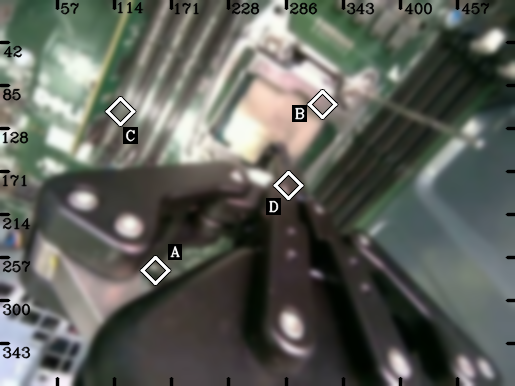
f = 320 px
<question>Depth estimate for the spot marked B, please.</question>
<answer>16.5 centimeters.</answer>
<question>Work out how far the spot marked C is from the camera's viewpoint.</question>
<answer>16.3 centimeters.</answer>
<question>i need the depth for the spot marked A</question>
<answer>22.5 centimeters.</answer>
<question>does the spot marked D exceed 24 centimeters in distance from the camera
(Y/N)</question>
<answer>N.</answer>
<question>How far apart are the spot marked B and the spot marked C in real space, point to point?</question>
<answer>10.4 centimeters.</answer>
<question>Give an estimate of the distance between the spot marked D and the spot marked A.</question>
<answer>13.7 centimeters.</answer>
